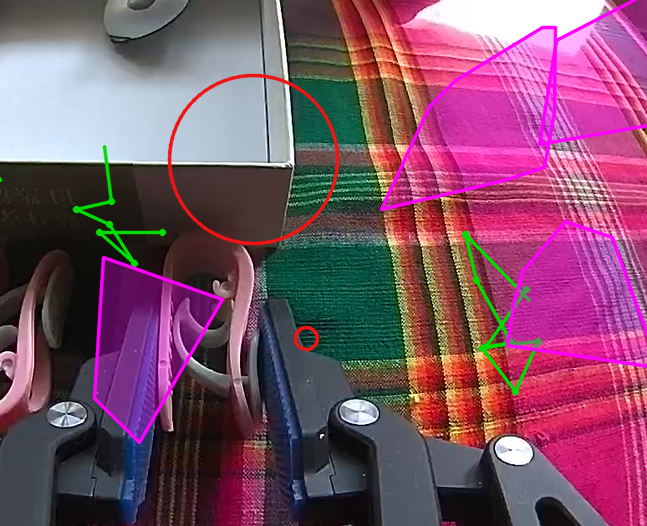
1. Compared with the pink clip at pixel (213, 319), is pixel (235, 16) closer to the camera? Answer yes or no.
no
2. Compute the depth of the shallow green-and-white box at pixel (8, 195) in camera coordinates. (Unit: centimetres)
11.3 cm
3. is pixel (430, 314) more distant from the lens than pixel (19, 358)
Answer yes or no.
yes
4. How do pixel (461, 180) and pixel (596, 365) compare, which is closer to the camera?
pixel (596, 365)
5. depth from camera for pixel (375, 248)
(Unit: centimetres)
15.1 cm
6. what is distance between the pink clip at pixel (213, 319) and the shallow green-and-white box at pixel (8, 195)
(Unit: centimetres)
6.2 cm
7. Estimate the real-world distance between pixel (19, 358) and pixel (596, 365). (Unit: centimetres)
15.8 cm
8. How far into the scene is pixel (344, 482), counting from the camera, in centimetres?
7.4 cm
